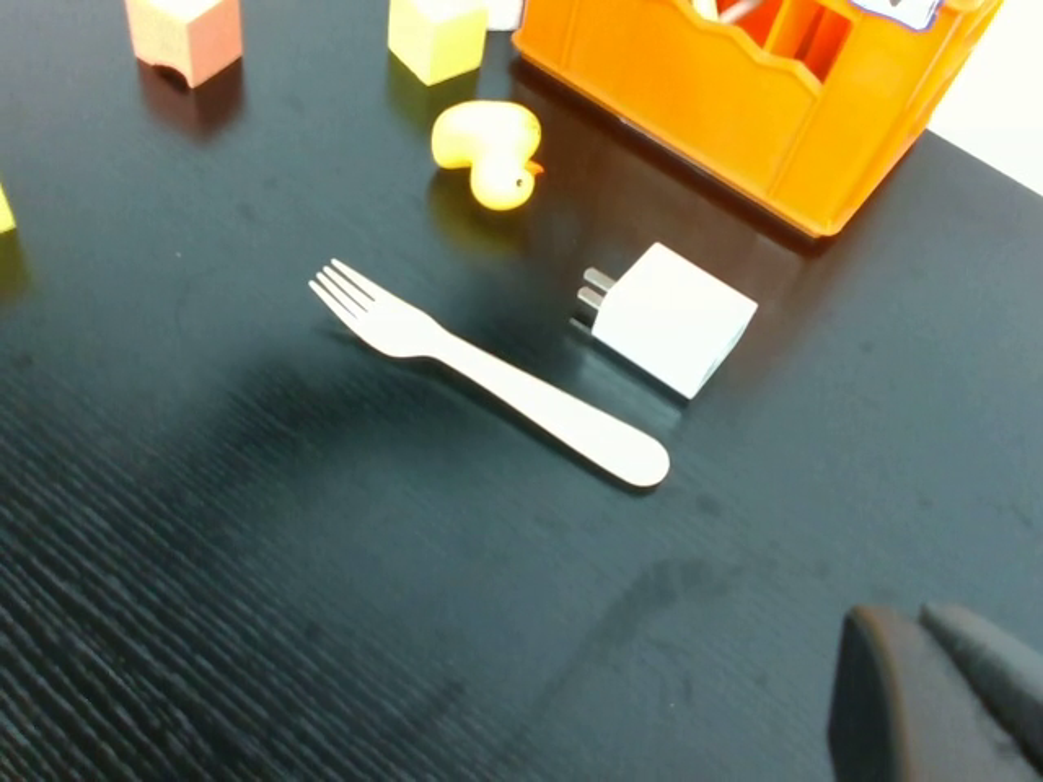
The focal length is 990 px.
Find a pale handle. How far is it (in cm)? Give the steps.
Position in the image: (636, 456)
Opposite edges: (439, 345), (665, 475)
Apparent size = √((665 − 439)² + (475 − 345)²) = 261 px
Physical size ≈ 10.6 cm
Depth = focal length × physical size ÷ apparent size = 990 × 10.6 ÷ 261 = 40.2 cm
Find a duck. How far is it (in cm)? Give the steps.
Position in the image: (486, 137)
Opposite edges: (488, 101), (488, 207)
Apparent size = 207 − 101 = 106 px
Physical size ≈ 4.6 cm
Depth = focal length × physical size ÷ apparent size = 990 × 4.6 ÷ 106 = 43.0 cm
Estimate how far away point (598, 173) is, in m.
0.488
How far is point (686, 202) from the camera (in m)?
0.488
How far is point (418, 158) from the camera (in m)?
0.469
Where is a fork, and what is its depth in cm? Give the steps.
Position in the image: (396, 329)
Opposite edges: (314, 280), (664, 478)
Apparent size = √((664 − 314)² + (478 − 280)²) = 402 px
Physical size ≈ 16.8 cm
Depth = focal length × physical size ÷ apparent size = 990 × 16.8 ÷ 402 = 41.4 cm
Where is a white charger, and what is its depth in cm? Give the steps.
Position in the image: (668, 316)
Opposite edges: (627, 359), (690, 263)
Apparent size = √((690 − 627)² + (359 − 263)²) = 115 px
Physical size ≈ 4.9 cm
Depth = focal length × physical size ÷ apparent size = 990 × 4.9 ÷ 115 = 42.2 cm
